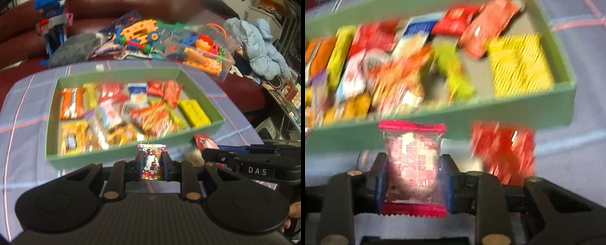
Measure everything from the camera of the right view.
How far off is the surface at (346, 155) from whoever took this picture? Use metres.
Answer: 0.293 metres.
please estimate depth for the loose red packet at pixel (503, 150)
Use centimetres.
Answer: 23.5 centimetres.
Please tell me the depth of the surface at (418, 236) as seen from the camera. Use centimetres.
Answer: 22.6 centimetres.
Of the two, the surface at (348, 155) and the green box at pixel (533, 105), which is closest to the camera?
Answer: The green box at pixel (533, 105).
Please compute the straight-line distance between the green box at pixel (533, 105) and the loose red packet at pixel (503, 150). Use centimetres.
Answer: 4.5 centimetres.
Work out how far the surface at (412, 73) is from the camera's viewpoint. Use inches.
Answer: 10.5 inches.
